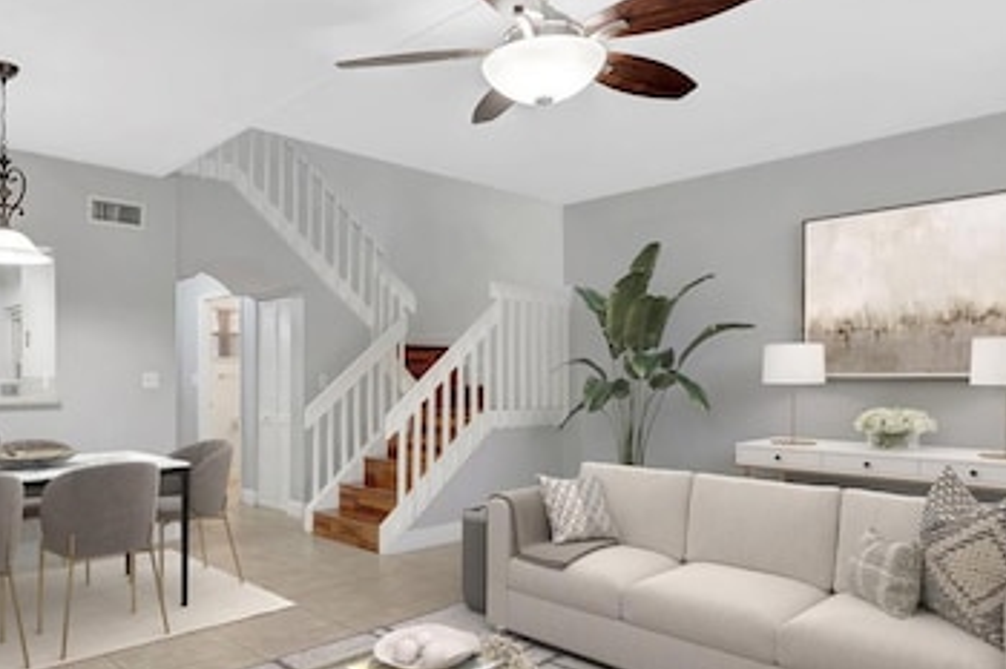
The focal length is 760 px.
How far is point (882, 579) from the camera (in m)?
2.500
